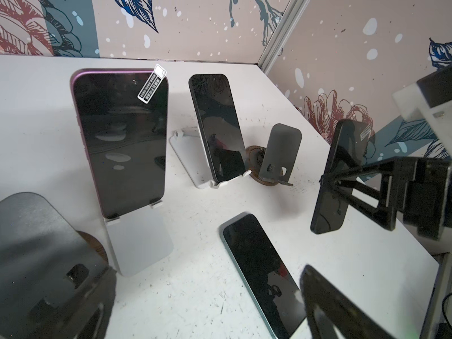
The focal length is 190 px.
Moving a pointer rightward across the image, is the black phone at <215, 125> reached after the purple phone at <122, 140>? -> yes
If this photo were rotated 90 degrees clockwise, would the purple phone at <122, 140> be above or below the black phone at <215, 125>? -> above
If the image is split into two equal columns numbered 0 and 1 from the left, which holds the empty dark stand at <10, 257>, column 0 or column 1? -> column 0
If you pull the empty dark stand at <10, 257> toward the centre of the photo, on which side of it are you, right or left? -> right
